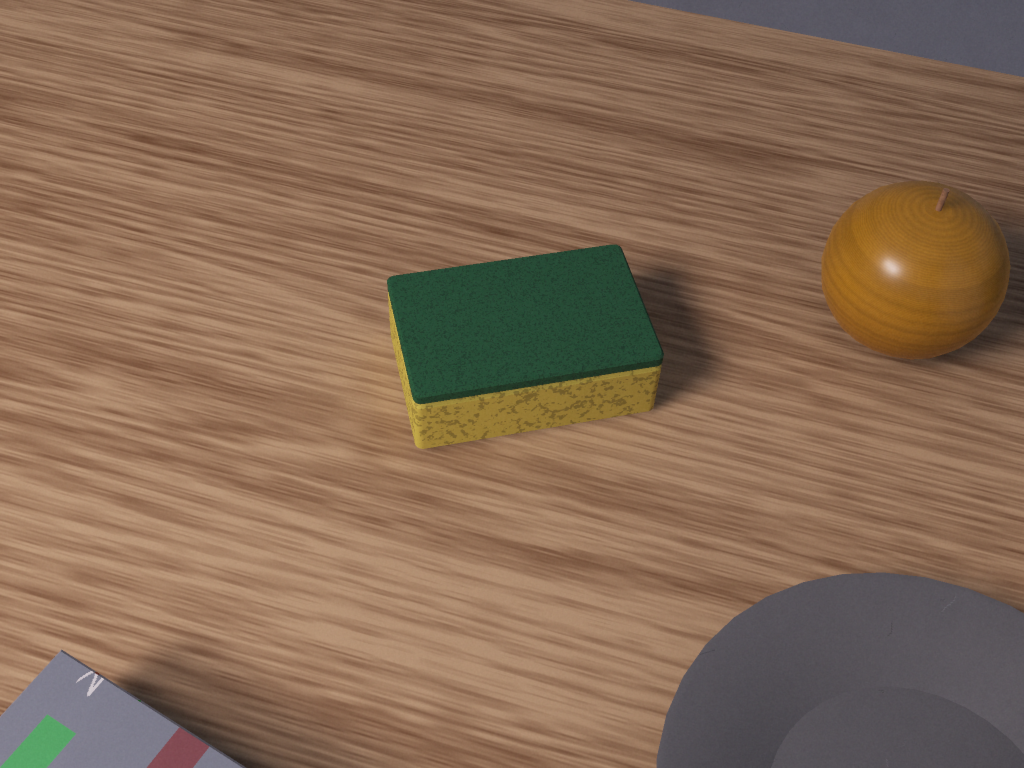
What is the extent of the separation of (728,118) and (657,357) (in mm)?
202

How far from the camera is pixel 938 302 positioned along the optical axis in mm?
476

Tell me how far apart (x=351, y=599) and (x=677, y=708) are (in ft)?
0.405

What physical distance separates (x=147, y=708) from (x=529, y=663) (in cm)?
13.0

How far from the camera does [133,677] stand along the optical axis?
16.62 inches

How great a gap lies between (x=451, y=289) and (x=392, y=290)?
0.078ft

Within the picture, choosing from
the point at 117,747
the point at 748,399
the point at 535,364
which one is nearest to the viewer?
the point at 117,747

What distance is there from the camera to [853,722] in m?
0.416

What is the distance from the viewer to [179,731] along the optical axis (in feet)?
1.228

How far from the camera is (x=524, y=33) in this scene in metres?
0.662

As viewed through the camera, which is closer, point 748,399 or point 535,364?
point 535,364

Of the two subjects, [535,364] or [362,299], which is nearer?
[535,364]

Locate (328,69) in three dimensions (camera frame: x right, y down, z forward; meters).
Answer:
(-0.096, -0.164, 0.637)

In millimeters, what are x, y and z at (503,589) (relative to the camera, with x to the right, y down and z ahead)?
(-3, 75, 448)

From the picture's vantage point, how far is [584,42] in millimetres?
659

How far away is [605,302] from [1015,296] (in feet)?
0.651

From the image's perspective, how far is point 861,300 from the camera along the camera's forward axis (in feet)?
1.605

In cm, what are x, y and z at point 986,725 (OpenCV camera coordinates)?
(16.2, 11.7, 41.7)

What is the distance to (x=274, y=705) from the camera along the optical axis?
418 millimetres

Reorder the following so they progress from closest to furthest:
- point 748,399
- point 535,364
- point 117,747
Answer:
point 117,747
point 535,364
point 748,399

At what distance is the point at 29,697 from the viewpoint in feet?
1.246
